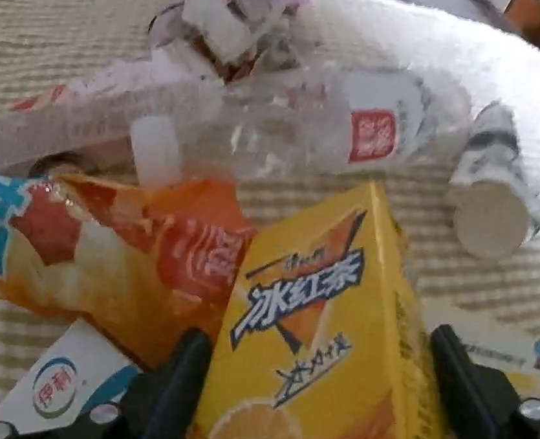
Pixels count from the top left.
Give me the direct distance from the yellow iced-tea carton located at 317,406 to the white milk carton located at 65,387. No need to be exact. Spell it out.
eighty-five millimetres
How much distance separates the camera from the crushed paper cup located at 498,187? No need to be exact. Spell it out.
one hundred sixty-eight millimetres
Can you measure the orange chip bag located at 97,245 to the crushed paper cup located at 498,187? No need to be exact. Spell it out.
one hundred seventy-three millimetres
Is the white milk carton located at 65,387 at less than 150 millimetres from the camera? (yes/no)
yes
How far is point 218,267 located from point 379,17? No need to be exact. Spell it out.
three hundred three millimetres
